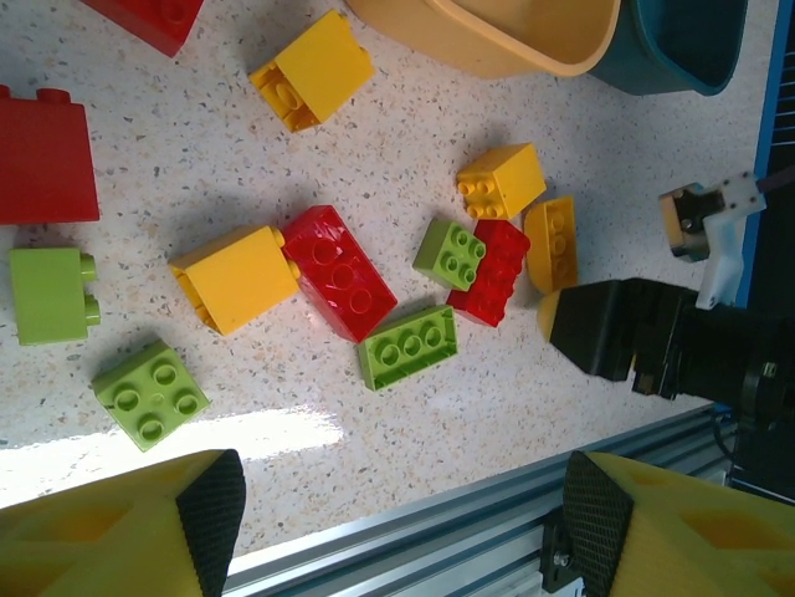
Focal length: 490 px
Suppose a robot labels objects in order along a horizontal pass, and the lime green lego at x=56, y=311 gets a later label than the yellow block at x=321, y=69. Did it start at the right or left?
right
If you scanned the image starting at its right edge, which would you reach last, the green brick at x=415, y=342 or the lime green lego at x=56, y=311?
the lime green lego
